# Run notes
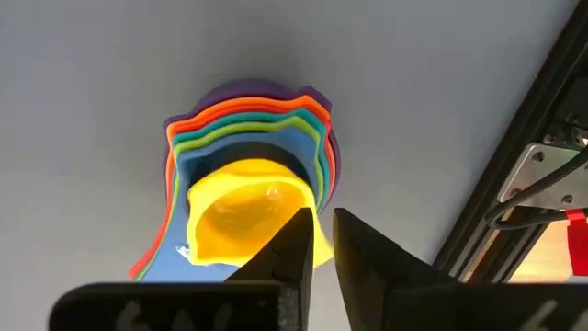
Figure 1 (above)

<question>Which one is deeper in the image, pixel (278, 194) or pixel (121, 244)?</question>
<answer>pixel (121, 244)</answer>
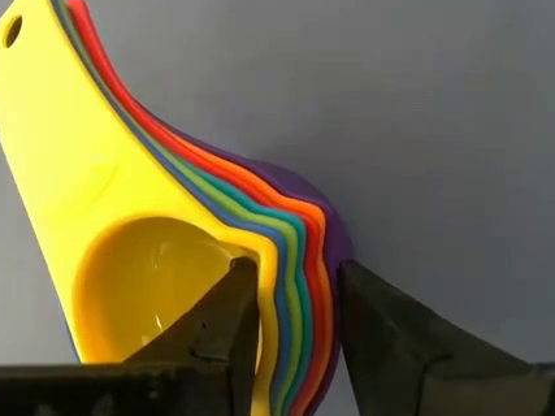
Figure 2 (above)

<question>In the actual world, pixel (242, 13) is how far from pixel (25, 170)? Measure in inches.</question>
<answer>3 inches</answer>
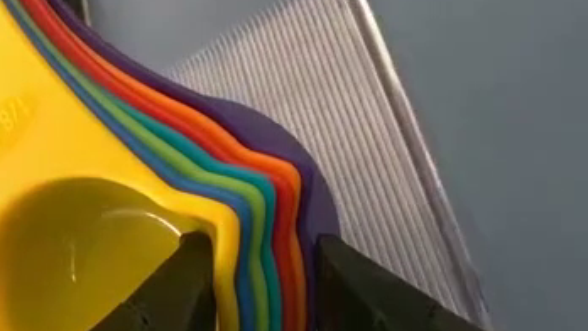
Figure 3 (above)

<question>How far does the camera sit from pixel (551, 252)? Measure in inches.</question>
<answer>7 inches</answer>
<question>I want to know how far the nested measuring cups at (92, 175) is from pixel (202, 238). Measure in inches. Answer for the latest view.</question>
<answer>1 inch</answer>
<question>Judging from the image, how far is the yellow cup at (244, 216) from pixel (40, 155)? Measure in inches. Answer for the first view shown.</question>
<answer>6 inches</answer>
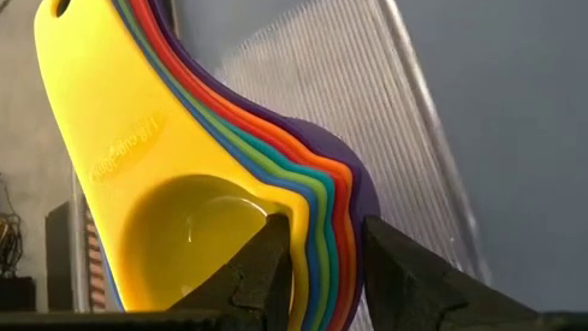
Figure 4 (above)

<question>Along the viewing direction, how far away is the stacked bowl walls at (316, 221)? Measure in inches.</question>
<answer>4 inches</answer>
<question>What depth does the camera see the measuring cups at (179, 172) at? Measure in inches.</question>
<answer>4 inches</answer>
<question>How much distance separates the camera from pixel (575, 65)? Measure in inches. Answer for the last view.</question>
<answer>6 inches</answer>
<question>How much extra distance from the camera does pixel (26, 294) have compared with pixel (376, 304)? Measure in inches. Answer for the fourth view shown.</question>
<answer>78 inches</answer>
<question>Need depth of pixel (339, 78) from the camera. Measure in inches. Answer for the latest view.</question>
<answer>9 inches</answer>
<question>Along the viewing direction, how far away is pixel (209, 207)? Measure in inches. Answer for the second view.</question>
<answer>3 inches</answer>
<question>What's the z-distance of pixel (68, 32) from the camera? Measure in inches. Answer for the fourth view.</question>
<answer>5 inches</answer>
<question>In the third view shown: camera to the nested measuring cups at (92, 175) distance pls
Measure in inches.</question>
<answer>4 inches</answer>
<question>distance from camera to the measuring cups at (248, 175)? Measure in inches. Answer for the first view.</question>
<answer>5 inches</answer>
